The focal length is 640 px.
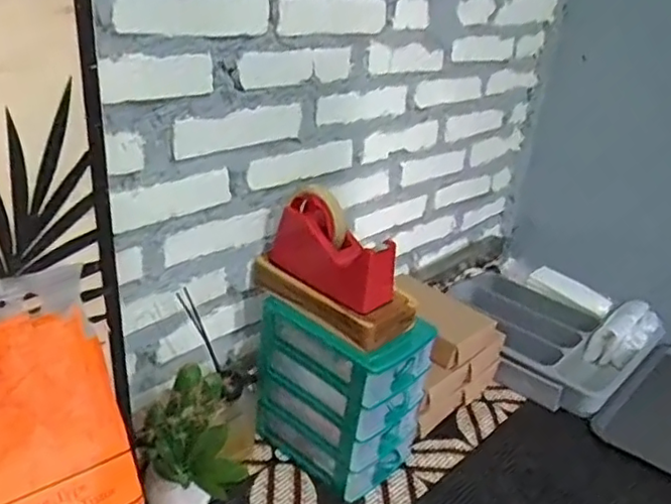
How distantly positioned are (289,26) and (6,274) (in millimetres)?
399

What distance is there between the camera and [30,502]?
0.524 metres

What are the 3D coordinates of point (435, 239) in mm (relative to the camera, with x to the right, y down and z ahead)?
(179, -23, 1153)

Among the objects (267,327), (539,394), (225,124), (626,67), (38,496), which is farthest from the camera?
(626,67)

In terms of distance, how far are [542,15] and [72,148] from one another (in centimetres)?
85.9

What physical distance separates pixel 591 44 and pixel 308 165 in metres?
0.690

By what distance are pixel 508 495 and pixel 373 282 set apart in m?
0.336

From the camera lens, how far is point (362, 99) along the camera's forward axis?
2.848 feet

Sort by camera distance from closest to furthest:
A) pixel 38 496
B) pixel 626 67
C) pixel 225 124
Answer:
pixel 38 496 → pixel 225 124 → pixel 626 67

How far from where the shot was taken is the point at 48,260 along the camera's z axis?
577 mm

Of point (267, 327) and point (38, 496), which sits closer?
point (38, 496)

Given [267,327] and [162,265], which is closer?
[162,265]

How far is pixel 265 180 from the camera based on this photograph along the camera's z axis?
0.791m

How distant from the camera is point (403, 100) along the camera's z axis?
939mm

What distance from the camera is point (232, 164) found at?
2.461 ft

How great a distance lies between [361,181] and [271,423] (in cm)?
36.0

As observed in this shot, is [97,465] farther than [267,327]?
No

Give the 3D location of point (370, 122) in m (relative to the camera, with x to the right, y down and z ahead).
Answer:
(0.049, -0.181, 0.901)

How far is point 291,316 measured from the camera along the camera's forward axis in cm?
78.2

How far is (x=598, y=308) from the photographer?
44.48 inches

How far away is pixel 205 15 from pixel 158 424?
43.6 cm

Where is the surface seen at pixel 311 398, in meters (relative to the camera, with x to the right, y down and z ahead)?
(-0.029, 0.180, 0.794)

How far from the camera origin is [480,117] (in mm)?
1119
